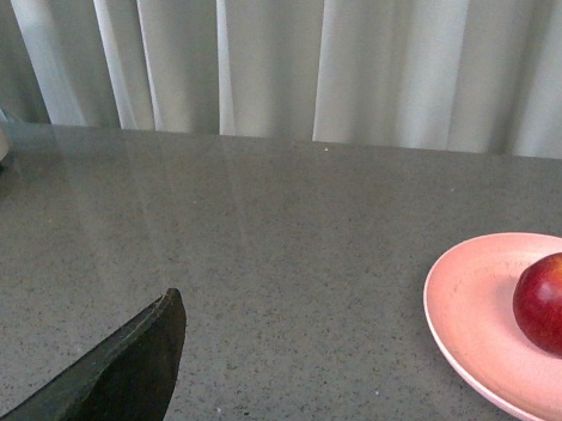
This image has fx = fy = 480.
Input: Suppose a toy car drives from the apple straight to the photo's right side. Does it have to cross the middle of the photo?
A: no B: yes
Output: A
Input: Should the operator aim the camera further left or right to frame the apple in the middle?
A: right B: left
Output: A
